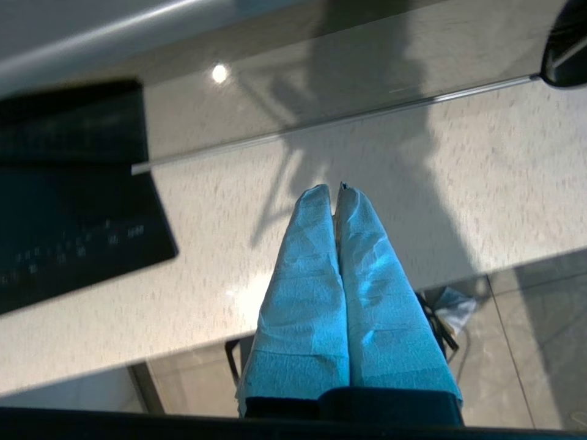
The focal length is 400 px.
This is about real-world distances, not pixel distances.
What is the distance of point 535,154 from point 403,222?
0.396 feet

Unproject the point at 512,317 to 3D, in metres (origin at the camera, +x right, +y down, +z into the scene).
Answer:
(0.617, 0.276, 1.113)

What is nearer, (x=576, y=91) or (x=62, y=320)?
(x=576, y=91)

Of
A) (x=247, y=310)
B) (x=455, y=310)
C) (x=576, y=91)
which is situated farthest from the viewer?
(x=455, y=310)

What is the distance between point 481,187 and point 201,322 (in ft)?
1.00

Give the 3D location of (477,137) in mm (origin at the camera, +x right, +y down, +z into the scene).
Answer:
(155, -70, 334)

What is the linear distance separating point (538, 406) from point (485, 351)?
22.4 centimetres

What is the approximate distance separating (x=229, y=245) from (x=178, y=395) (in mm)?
1196

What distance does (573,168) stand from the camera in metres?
0.32

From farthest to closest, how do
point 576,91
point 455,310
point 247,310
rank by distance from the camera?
point 455,310 → point 247,310 → point 576,91

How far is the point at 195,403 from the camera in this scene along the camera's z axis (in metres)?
1.37

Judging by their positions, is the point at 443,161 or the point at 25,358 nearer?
the point at 443,161

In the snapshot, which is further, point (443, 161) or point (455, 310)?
point (455, 310)

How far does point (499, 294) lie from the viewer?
111.3 cm

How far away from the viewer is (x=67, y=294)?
0.45 m

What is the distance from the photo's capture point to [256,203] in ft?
1.26

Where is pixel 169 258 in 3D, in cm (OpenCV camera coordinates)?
(-12.9, 4.0, 41.1)

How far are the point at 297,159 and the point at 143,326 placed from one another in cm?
25.2

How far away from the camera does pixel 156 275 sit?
1.382 feet

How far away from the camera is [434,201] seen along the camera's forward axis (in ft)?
1.15

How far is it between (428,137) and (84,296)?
0.40 m

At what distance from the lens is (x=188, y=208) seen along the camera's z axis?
40.1 cm

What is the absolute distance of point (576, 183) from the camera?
32.3cm
